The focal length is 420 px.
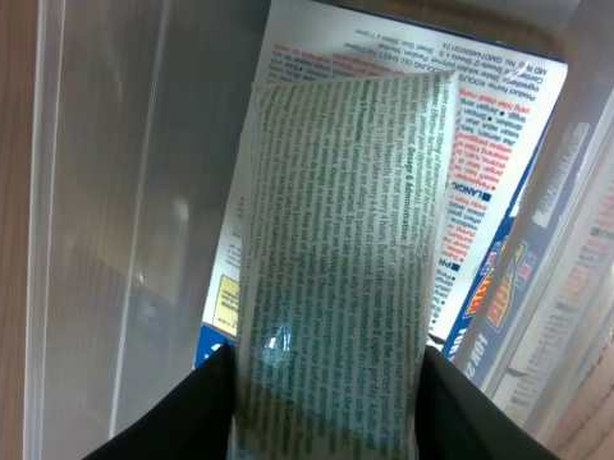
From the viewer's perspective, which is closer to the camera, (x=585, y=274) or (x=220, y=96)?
(x=585, y=274)

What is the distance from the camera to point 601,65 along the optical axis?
0.134 meters

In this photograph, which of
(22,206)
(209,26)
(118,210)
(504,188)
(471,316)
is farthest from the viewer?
(22,206)

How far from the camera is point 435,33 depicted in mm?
131

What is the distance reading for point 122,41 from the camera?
22.1cm

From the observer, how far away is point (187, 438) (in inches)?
2.48

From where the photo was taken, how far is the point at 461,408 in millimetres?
66

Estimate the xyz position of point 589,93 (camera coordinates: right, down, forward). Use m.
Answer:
(0.098, -0.047, 0.137)

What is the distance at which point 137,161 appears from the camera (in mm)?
235

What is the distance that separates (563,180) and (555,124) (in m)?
0.021

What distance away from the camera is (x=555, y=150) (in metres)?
0.145

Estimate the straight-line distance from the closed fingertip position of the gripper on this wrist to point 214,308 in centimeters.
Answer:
10.8

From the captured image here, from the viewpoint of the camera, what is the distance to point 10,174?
0.943 feet

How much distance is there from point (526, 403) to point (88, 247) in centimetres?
26.0

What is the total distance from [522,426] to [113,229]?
241mm

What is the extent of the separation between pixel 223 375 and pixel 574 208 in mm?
137

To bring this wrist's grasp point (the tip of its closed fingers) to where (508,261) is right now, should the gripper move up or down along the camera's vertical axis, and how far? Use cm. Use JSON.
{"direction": "up", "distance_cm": 2.2}

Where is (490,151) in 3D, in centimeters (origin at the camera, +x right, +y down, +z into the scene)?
(6.0, -2.6, 13.2)

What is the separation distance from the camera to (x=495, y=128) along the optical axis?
0.130m

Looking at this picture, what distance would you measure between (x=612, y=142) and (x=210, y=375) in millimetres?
149

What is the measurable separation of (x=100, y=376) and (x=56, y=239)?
100mm

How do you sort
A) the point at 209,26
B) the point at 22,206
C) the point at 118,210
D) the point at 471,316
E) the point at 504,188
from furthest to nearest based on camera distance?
the point at 22,206 > the point at 118,210 > the point at 209,26 > the point at 471,316 > the point at 504,188

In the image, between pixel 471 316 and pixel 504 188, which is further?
pixel 471 316

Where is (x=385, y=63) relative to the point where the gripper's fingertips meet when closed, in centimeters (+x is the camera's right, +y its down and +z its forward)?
(2.2, -9.1, 4.5)

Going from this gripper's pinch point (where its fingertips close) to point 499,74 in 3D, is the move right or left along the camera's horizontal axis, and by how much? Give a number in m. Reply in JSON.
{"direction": "right", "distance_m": 0.055}

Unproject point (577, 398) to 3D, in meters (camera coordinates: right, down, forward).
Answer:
(0.109, 0.068, 0.160)

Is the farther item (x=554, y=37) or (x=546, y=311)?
(x=546, y=311)
